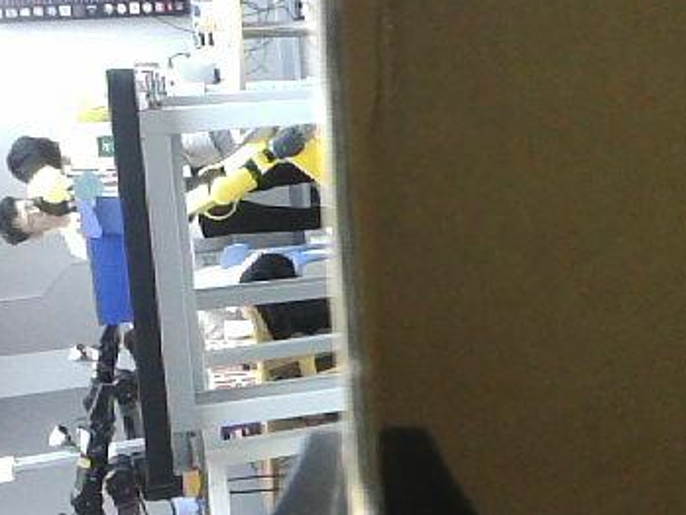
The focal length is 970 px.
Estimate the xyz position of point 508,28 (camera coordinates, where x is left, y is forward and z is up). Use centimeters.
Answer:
(-2.2, 12.6, 3.0)

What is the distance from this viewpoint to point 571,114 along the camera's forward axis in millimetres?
129

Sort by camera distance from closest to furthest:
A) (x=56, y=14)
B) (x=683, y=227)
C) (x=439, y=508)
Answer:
1. (x=439, y=508)
2. (x=683, y=227)
3. (x=56, y=14)

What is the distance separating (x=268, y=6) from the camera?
4.13 metres

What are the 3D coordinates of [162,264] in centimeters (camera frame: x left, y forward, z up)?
(26.2, 141.6, -1.0)

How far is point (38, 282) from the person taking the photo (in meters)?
4.75

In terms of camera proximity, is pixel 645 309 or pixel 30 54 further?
pixel 30 54

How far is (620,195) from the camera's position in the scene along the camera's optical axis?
0.13 metres

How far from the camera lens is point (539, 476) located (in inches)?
5.52

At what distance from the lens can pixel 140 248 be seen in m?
1.42

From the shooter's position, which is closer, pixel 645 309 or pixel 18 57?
pixel 645 309

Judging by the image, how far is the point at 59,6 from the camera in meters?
4.47

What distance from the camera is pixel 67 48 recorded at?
14.906 feet

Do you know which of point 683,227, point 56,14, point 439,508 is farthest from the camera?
point 56,14

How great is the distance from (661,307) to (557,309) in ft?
0.05

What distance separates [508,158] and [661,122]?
0.02 meters

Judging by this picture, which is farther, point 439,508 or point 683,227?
point 683,227

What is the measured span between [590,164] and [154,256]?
1.31 m

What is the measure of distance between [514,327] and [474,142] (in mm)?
26

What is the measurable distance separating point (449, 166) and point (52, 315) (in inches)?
192.96

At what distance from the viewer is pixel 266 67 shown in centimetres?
411.8

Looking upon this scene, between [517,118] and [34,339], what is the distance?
16.240 ft

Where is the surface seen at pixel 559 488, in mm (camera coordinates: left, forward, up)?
(-31, 141, -33)
